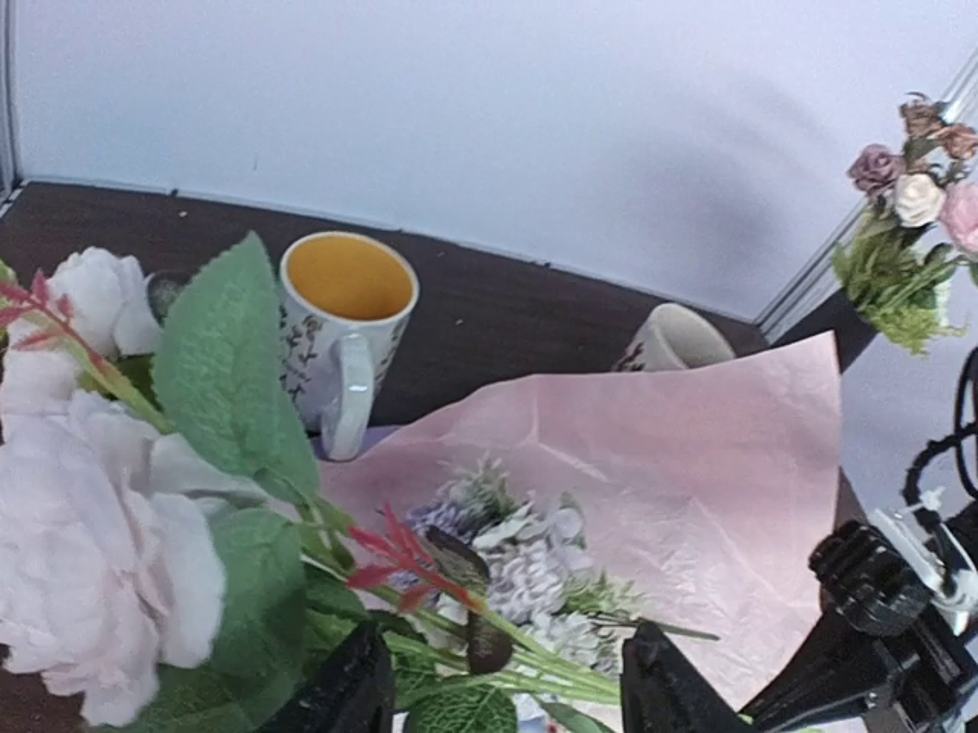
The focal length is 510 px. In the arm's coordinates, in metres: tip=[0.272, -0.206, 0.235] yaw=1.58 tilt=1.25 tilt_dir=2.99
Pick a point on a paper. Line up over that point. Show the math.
Paper: pixel (700, 472)
Going straight down, the gripper lands at: (341, 728)
Offset right in the picture ~ 0.257 m
Offset up in the picture ~ 0.214 m
Picture right, in the arm's axes = (cos(yaw), sin(yaw)) = (cos(1.58), sin(1.58)) = (-0.009, 1.000)
Picture up, in the arm's axes = (-sin(yaw), cos(yaw)) = (-1.000, -0.009)
Move = offset right * picture right + offset up * picture up = 0.257 * (-0.009, 1.000) + 0.214 * (-1.000, -0.009) = (-0.216, 0.255) m
Goal = tip + move = (0.272, -0.206) + (-0.216, 0.255) = (0.056, 0.049) m
Distance to move = sqrt((-0.216)**2 + 0.255**2) = 0.334 m
Lined up before the move (within 0.02 m)? 0.334 >= 0.02, so no
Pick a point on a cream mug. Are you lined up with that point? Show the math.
Cream mug: pixel (347, 286)
Going straight down, the gripper lands at: (341, 728)
Offset right in the picture ~ -0.062 m
Offset up in the picture ~ 0.263 m
Picture right, in the arm's axes = (cos(yaw), sin(yaw)) = (cos(1.58), sin(1.58)) = (-0.009, 1.000)
Picture up, in the arm's axes = (-sin(yaw), cos(yaw)) = (-1.000, -0.009)
Move = offset right * picture right + offset up * picture up = -0.062 * (-0.009, 1.000) + 0.263 * (-1.000, -0.009) = (-0.262, -0.064) m
Goal = tip + move = (0.272, -0.206) + (-0.262, -0.064) = (0.010, -0.270) m
Distance to move = sqrt((-0.262)**2 + (-0.064)**2) = 0.270 m
Lined up (within 0.02 m)? 0.270 >= 0.02, so no
